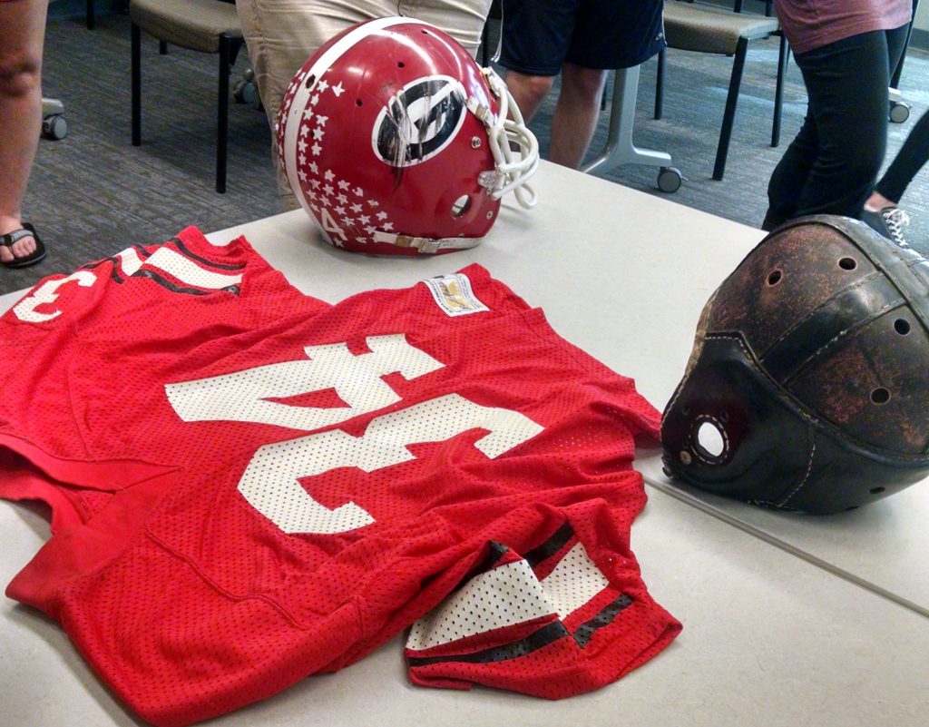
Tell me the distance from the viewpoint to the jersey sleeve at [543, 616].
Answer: 4.5 feet
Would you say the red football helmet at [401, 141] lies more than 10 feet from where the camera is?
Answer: no
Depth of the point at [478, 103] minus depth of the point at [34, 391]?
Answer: 1.3 feet
